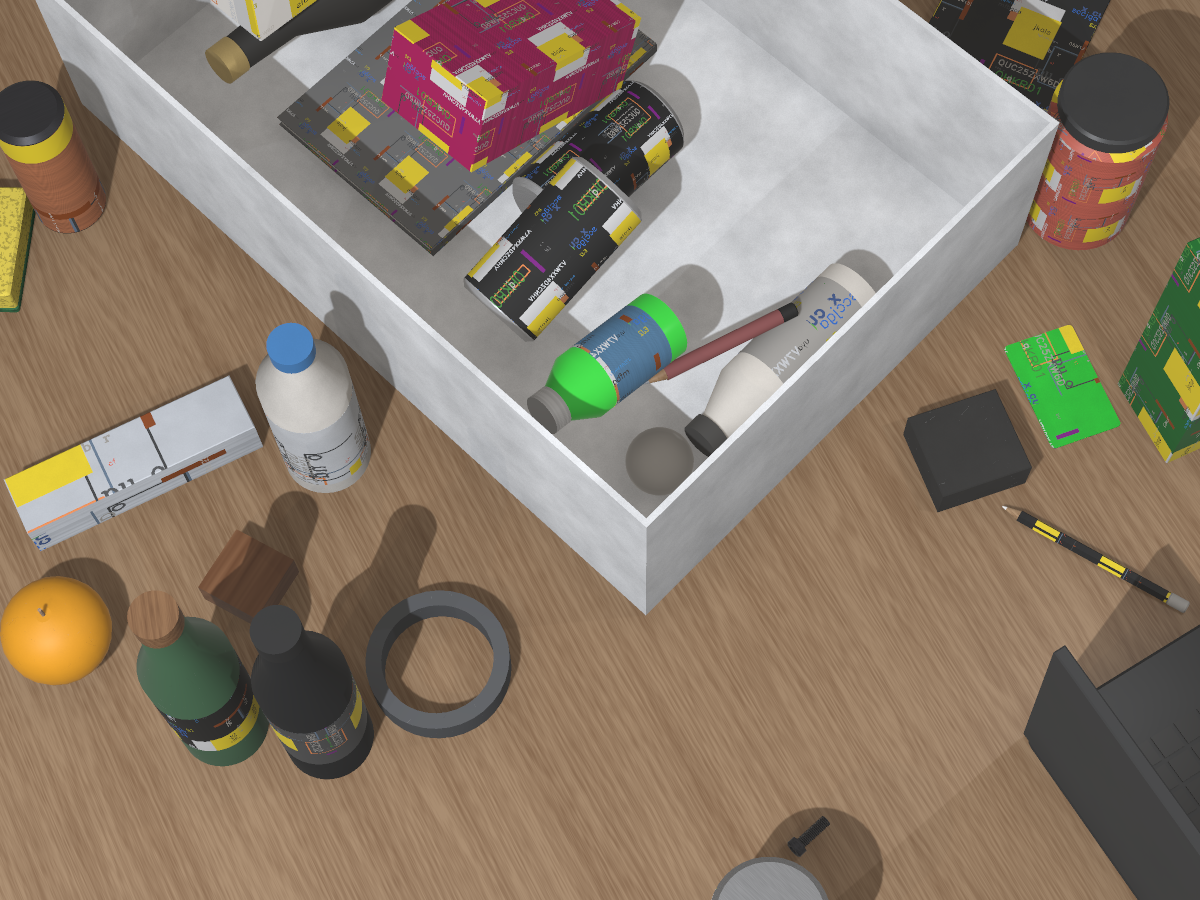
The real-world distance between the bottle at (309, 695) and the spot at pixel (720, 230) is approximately 51 cm.
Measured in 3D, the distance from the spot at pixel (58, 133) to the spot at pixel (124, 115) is 9 cm.
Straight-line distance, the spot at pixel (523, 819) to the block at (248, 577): 25 cm.
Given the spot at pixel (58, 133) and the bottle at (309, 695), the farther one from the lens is the spot at pixel (58, 133).
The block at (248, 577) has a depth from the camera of 145 cm.
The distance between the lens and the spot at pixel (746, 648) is 145 cm.
